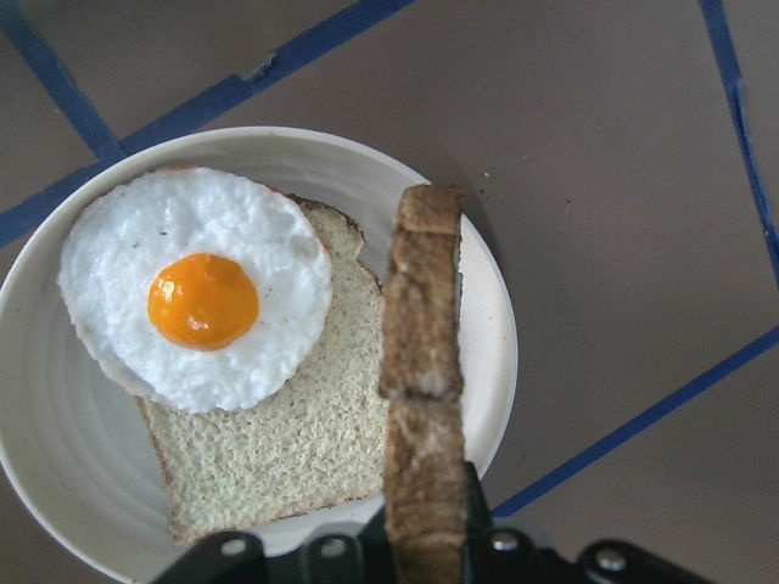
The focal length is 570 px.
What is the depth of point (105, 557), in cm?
22.0
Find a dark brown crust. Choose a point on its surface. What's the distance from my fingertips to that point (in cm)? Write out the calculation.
Where the fingertips would meet: at (433, 495), depth ≈ 16.0 cm
Dark brown crust: at (422, 353), depth ≈ 10.9 cm
Forward = object depth - fingertip depth = 10.9 - 16.0 = -5.1 cm
Right of the fingertips ≈ -0.6 cm
Down from the fingertips ≈ -4.6 cm
Straight-line distance = √(forward² + right² + down²) = √((-5.1)² + (-0.6)² + (-4.6)²) = 6.9 cm
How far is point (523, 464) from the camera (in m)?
0.286
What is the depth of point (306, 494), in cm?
23.8
